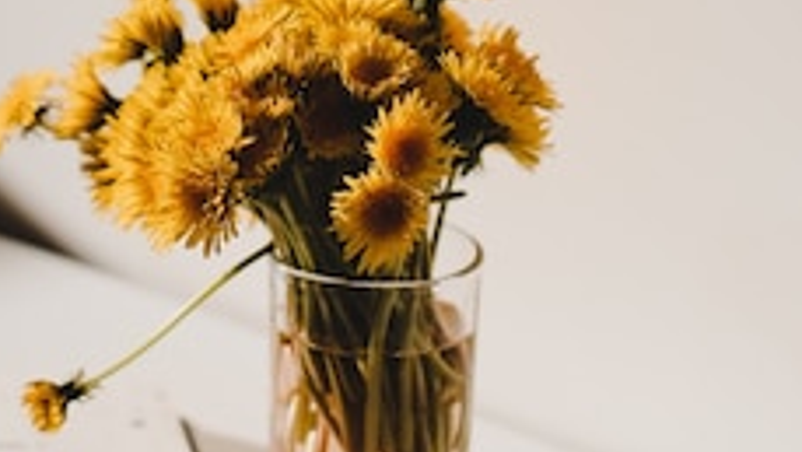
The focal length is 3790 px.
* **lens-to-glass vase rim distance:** 4.3 feet
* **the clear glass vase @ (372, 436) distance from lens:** 4.2 feet
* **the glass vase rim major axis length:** 0.2 feet
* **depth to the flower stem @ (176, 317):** 4.3 feet
